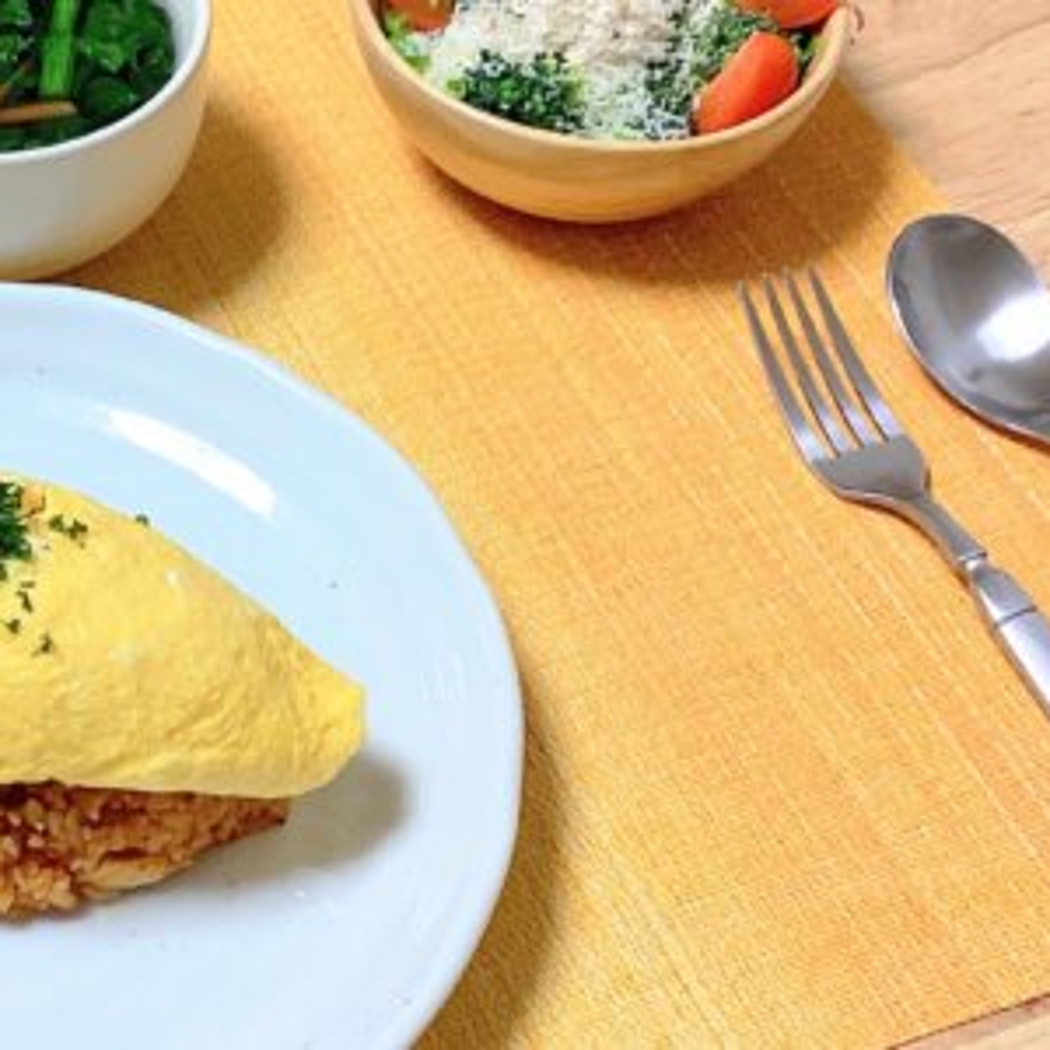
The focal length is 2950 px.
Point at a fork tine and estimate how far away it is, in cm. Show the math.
Location: (782, 386)
Edges: (740, 285), (817, 460)
Span in the image = √((817 − 740)² + (460 − 285)²) = 191 px
True span ≈ 4.4 cm
Distance = focal length × true span ÷ span in the image = 2950 × 4.4 ÷ 191 = 68.0 cm
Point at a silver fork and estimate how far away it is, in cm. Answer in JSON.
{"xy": [901, 484], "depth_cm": 67.1}
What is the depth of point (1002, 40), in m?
0.77
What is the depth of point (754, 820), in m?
0.62
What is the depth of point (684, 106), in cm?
70.5
